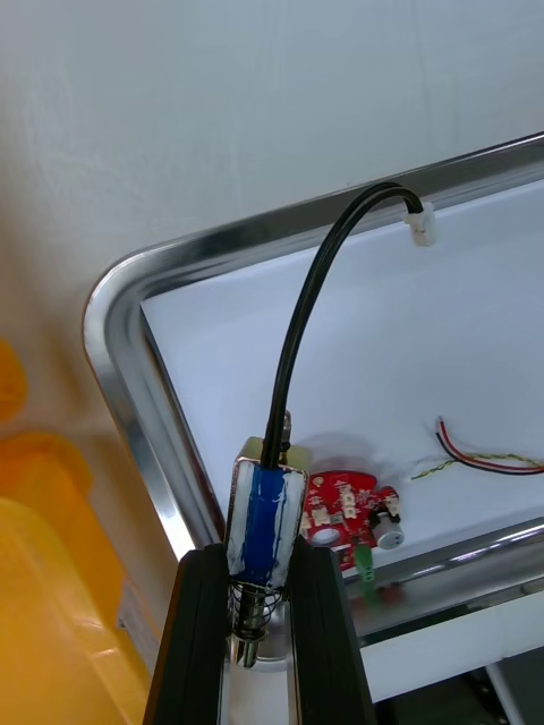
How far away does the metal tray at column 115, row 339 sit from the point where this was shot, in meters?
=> 0.195 m
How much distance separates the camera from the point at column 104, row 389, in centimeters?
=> 19.7 cm
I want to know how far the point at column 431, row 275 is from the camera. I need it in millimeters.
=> 230 mm
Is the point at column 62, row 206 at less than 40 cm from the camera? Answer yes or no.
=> yes
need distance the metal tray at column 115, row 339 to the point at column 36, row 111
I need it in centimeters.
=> 10.3 cm
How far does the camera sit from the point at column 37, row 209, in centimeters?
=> 20.0 cm
